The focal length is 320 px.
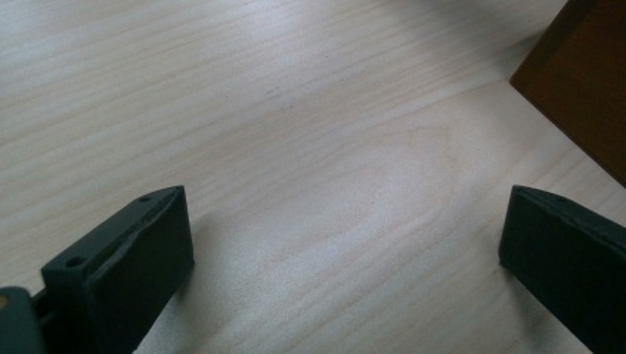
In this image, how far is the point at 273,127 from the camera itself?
0.394 ft

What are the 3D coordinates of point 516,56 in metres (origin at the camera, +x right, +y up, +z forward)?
(0.087, 0.052, 0.137)

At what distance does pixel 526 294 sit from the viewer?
9.2cm

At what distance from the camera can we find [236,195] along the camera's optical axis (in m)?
0.108

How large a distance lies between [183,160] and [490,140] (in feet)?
0.365

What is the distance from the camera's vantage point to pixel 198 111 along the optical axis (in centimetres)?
12.4

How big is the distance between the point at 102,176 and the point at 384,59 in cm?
11.8

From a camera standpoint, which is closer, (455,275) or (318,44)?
(455,275)

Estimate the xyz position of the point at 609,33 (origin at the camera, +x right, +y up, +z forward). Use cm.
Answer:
(8.6, 4.2, 9.3)

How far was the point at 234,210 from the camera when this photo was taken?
10.6 cm

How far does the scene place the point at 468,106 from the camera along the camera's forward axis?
0.407 feet

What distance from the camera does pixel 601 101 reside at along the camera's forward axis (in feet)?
0.334

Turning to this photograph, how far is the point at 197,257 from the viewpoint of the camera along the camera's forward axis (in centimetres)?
9.8

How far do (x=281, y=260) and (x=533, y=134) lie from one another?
102mm

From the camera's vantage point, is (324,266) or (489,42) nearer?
(324,266)

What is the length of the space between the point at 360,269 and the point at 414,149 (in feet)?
0.155

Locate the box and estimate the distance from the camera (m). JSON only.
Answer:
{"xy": [583, 81], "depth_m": 0.104}

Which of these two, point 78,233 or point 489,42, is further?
point 489,42
